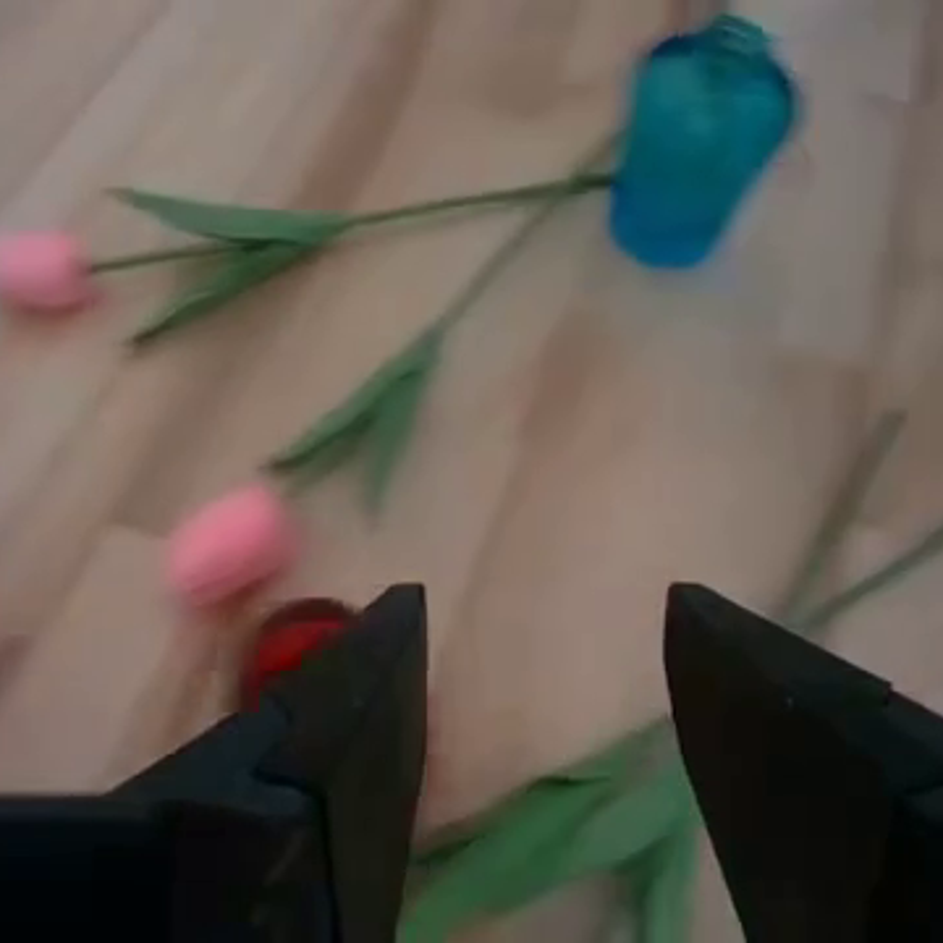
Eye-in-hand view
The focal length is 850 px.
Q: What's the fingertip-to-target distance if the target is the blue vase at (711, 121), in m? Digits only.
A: 0.279
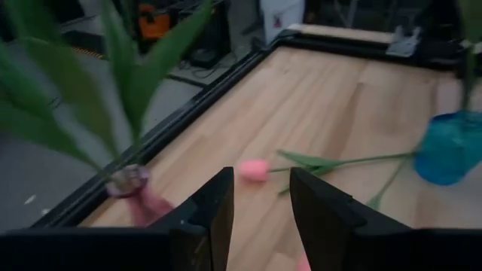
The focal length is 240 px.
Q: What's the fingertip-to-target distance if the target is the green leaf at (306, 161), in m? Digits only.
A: 0.270
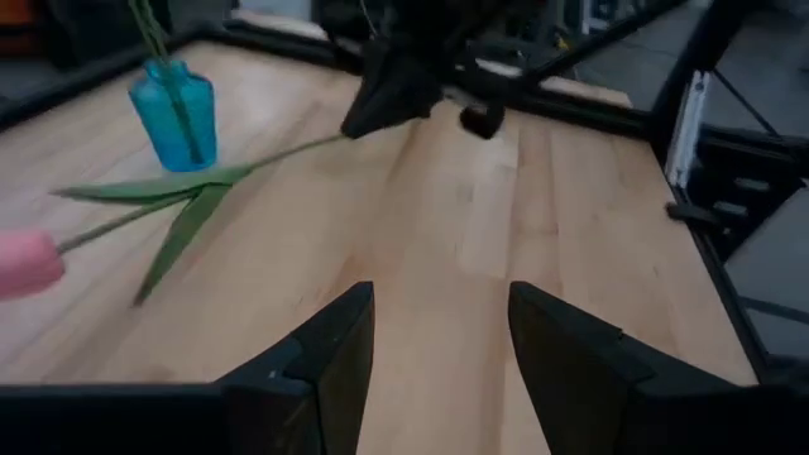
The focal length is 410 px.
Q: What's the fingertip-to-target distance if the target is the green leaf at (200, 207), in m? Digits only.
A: 0.332
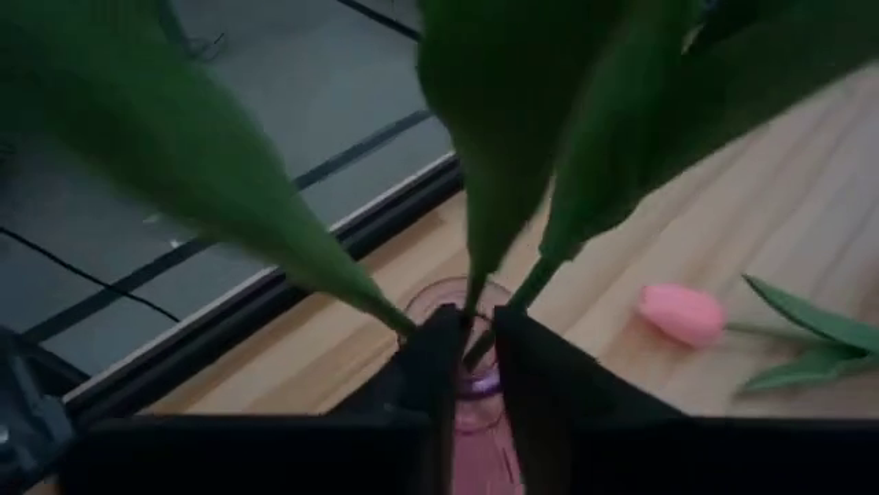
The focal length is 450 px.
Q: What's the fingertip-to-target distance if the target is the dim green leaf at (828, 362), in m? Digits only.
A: 0.251
